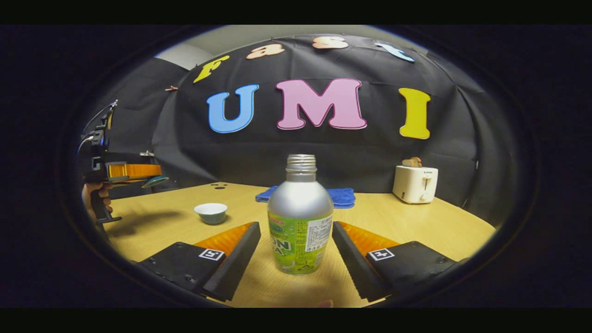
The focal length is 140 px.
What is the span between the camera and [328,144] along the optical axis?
0.523 meters

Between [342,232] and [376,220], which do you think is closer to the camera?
[342,232]

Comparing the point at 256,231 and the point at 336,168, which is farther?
the point at 336,168

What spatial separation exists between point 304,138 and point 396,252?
52.9 cm

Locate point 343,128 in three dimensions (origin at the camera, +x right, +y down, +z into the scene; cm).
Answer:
(18.1, -21.5, 48.5)

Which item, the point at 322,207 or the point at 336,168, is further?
the point at 336,168

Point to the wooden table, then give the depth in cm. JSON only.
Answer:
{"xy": [407, 222], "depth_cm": 25.8}

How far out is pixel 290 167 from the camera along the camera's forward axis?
0.404ft

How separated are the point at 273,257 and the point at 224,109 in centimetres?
71.4

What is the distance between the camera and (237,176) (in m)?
0.674

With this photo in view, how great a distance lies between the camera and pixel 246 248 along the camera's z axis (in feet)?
0.315

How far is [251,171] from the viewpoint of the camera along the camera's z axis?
0.644 metres

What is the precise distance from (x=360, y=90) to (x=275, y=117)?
0.383 meters

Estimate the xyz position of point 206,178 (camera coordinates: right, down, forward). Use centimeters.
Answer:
(-53.3, 0.5, 70.5)

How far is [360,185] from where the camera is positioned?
0.560 metres

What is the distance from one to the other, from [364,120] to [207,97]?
2.656 ft

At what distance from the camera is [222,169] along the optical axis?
67.6cm

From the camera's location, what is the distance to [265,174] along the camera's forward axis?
0.634m
